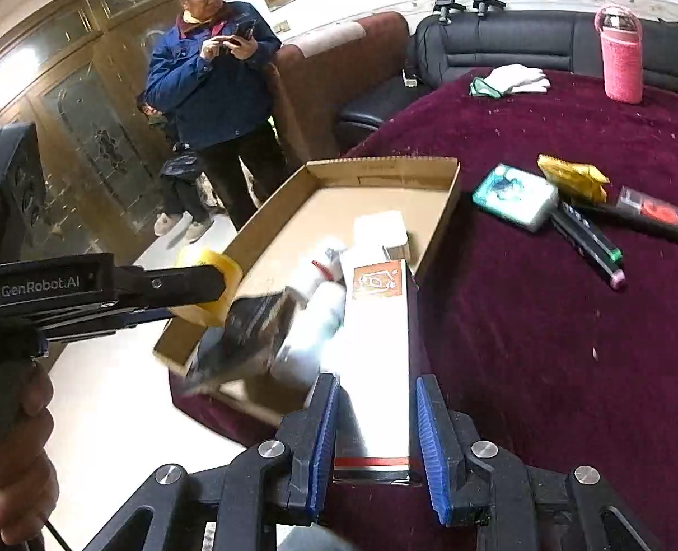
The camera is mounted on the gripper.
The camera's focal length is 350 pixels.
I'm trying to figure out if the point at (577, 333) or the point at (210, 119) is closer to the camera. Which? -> the point at (577, 333)
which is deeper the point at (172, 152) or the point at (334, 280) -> the point at (172, 152)
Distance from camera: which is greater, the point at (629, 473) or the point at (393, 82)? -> the point at (393, 82)
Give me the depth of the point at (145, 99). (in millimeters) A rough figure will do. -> 1093 millimetres
